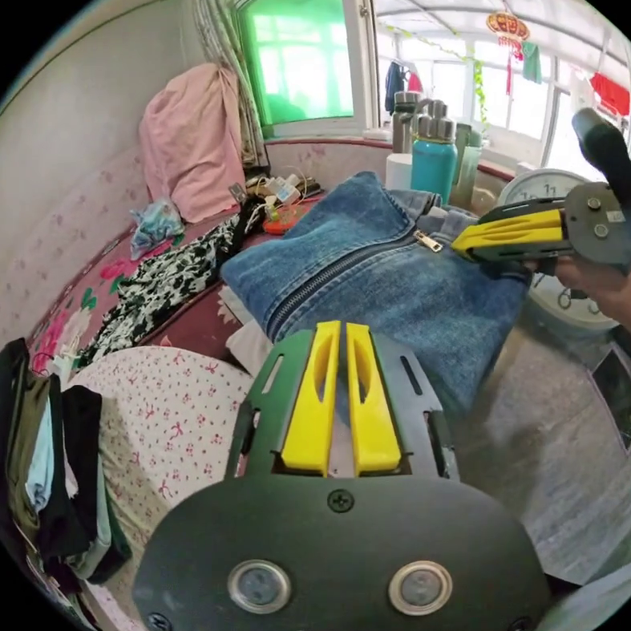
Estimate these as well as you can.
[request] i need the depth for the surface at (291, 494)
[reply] Roughly 4.6 centimeters from the viewpoint.
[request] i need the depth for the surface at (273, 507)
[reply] Roughly 4.3 centimeters from the viewpoint.
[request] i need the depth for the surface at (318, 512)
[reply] Roughly 4.2 centimeters from the viewpoint.
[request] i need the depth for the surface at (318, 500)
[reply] Roughly 4.4 centimeters from the viewpoint.
